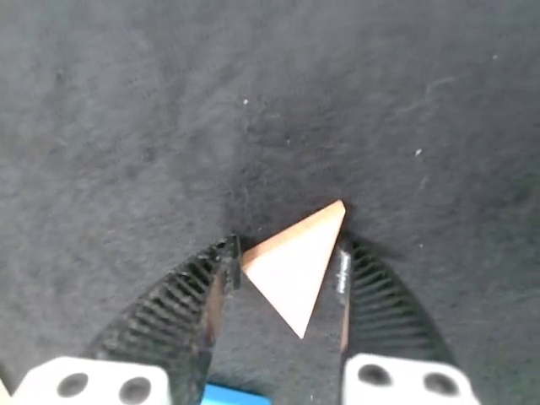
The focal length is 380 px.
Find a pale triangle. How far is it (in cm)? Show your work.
Position in the image: (296, 271)
Edge pixels: (254, 247), (325, 271)
Size in pixels = sqrt((325 - 254)**2 + (271 - 247)**2) = 75 px
True size ~ 2.2 cm
Distance = focal length * true size / size in pixels = 380 * 2.2 / 75 = 11.1 cm
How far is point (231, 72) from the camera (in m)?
0.092
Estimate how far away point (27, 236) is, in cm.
11.9
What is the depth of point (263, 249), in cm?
11.3
